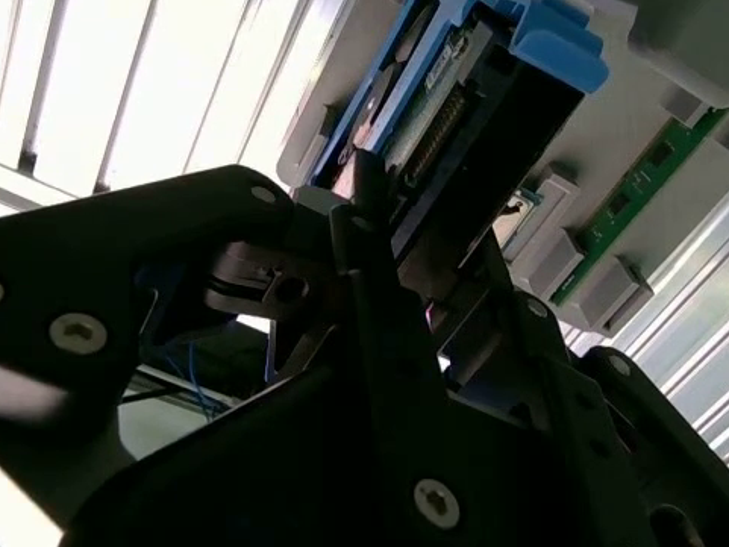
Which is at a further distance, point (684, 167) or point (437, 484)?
point (684, 167)

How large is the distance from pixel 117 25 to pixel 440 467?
0.274 metres

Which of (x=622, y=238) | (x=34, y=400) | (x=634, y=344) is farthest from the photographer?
(x=634, y=344)

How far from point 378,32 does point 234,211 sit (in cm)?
19.0

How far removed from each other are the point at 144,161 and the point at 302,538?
281 mm

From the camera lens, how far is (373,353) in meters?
0.084

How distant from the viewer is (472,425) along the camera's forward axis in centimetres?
8.8

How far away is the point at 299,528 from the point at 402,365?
2.7 centimetres

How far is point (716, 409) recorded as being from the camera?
38.4 centimetres

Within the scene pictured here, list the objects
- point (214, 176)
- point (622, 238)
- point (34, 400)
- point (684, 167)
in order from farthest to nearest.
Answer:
point (622, 238)
point (684, 167)
point (214, 176)
point (34, 400)

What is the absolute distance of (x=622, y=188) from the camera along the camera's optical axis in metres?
0.294

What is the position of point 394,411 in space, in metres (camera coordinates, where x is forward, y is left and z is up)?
(0.076, -0.004, -0.017)

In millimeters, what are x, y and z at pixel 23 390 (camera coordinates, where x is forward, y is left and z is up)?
(64, 36, -12)

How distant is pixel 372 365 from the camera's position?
82 mm

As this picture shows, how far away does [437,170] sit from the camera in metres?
0.125

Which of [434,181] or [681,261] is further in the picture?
[681,261]

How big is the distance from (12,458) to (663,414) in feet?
0.341

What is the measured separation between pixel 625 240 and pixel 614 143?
0.184 ft

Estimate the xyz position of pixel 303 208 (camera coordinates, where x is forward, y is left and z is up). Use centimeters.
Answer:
(12.1, 1.2, 1.3)

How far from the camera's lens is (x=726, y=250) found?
32.3 centimetres

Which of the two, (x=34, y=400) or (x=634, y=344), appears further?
(x=634, y=344)

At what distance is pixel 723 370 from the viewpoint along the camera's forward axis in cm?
36.7

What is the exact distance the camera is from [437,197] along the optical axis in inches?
4.96
